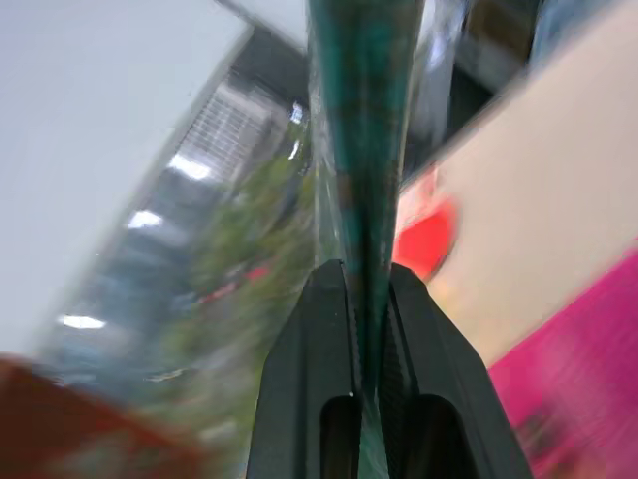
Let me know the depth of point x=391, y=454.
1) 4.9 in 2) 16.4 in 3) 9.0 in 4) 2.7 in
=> 4
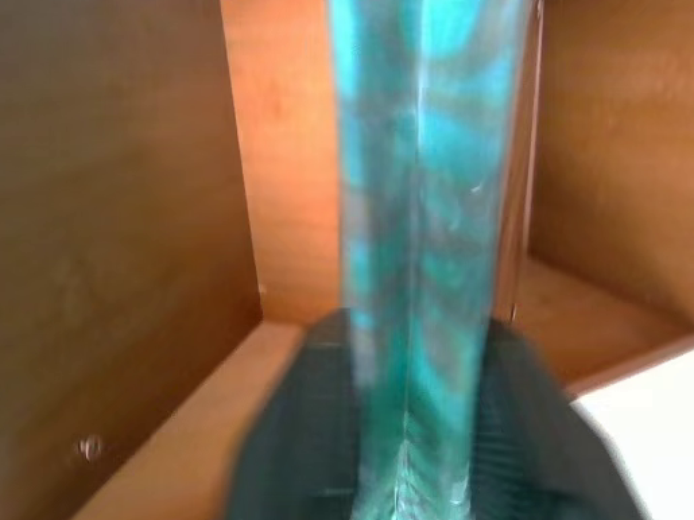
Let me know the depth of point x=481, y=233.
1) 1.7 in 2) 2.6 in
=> 2
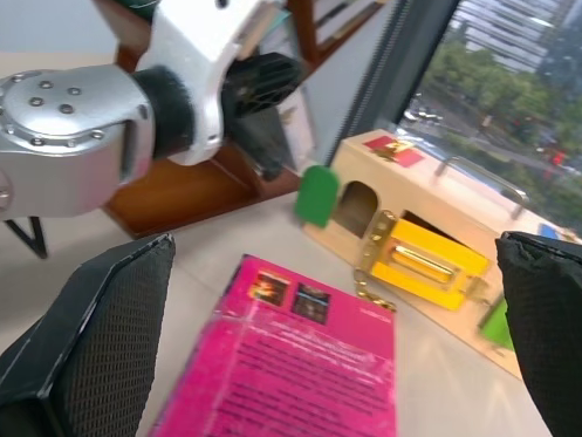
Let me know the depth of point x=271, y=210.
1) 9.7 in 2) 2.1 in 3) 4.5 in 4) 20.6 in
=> 4
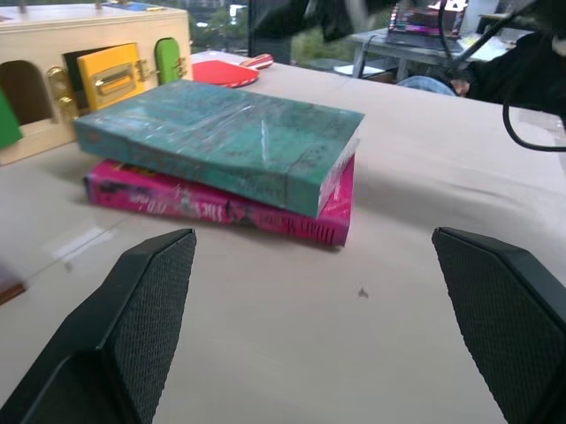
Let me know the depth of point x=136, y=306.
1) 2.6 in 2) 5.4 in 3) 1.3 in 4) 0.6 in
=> 1
